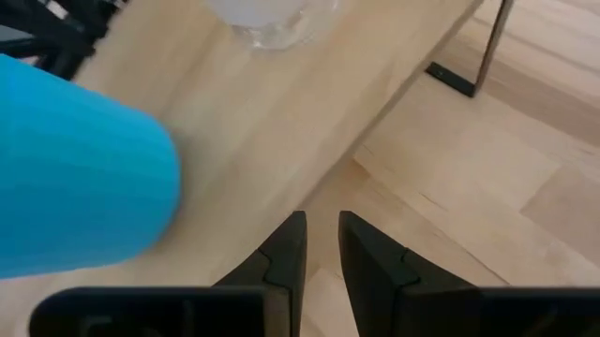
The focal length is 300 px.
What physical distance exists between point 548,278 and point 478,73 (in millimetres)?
165

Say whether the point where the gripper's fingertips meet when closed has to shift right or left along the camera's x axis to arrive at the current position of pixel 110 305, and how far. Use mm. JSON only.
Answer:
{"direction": "left", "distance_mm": 33}

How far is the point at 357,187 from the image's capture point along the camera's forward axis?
275 mm

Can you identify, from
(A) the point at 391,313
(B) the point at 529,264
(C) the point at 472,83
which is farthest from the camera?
(C) the point at 472,83

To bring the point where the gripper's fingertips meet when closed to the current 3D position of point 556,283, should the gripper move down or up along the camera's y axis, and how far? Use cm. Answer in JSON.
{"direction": "down", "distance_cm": 6.0}

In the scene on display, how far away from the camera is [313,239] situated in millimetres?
281

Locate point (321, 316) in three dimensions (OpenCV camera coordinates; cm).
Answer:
(1.9, 12.8, 26.4)

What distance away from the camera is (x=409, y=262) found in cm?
6.9

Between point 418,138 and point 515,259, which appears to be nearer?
point 515,259

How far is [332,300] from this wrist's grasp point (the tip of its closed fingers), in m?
0.182

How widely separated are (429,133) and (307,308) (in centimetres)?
18.7

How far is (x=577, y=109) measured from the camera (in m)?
0.225

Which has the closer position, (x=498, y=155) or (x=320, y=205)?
(x=498, y=155)

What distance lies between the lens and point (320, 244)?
277 millimetres

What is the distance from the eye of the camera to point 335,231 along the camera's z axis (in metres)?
0.274

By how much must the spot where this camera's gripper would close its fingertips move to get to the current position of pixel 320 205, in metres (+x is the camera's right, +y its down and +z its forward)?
(0.009, 0.014, 0.175)

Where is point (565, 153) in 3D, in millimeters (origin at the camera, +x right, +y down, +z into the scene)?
(196, -13, 222)

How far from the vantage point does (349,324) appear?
10.03 inches

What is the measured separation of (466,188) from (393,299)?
0.213 meters

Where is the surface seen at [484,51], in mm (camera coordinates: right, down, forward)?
(157, -101, 256)

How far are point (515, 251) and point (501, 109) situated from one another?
0.110m

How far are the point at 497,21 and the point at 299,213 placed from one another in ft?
0.875

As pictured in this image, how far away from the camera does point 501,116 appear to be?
24.2 centimetres

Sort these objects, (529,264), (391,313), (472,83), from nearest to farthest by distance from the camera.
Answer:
(391,313) → (529,264) → (472,83)

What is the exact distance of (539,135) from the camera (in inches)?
9.05

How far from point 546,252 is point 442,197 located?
76mm
